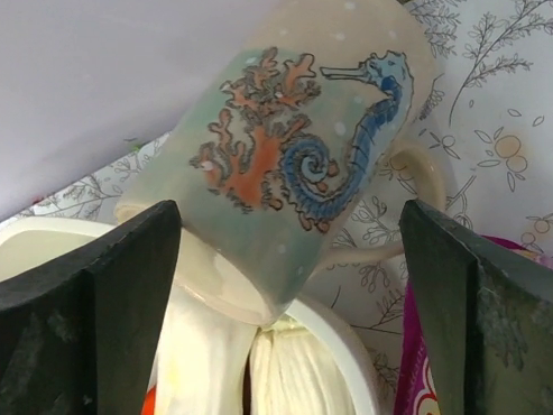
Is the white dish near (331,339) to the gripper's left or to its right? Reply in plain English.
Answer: Right, judging by the image.
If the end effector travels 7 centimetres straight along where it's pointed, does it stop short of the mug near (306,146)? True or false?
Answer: false
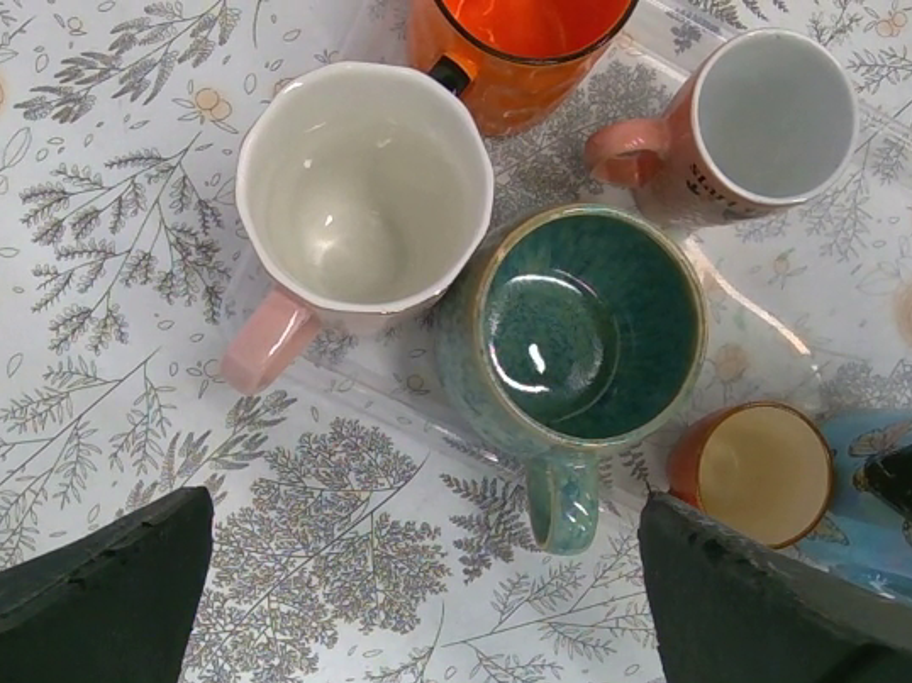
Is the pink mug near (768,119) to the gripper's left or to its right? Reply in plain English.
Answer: Right, judging by the image.
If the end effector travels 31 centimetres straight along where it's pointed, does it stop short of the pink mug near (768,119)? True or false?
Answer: false
